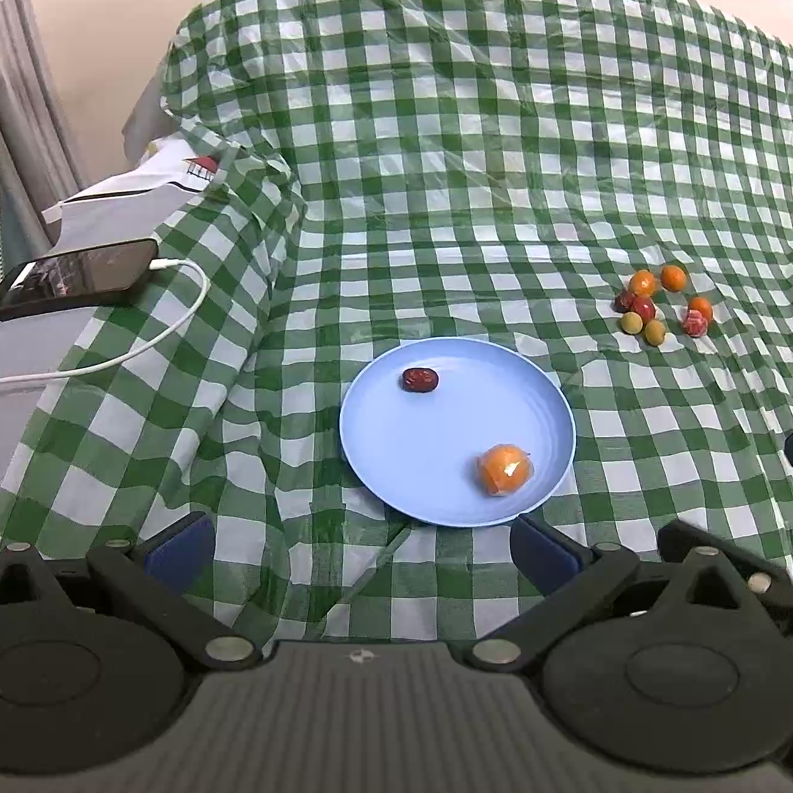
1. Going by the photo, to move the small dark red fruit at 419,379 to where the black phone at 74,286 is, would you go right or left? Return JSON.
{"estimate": "left"}
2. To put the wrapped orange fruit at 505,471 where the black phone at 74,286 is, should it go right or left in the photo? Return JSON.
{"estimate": "left"}
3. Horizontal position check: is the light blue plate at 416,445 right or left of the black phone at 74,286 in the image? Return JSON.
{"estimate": "right"}
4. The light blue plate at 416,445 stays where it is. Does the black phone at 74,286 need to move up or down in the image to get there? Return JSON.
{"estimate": "down"}
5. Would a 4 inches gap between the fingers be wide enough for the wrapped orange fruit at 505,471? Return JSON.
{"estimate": true}
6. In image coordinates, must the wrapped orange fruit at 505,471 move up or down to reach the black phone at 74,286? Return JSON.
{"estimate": "up"}
